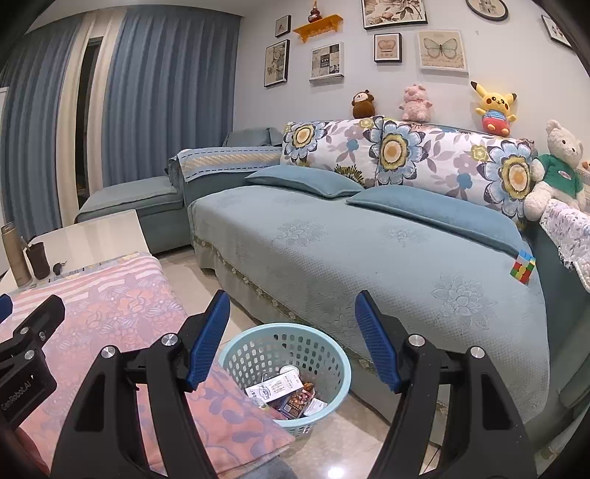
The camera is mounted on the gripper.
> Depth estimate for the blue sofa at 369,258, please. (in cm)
About 49.4 cm
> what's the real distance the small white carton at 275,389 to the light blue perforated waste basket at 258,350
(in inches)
About 4.2 in
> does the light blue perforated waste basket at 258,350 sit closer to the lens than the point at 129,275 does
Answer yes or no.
No
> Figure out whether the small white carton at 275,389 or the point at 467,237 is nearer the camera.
The small white carton at 275,389
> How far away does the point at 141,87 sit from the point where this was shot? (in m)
About 1.486 m
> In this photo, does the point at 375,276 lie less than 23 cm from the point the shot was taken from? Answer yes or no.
No
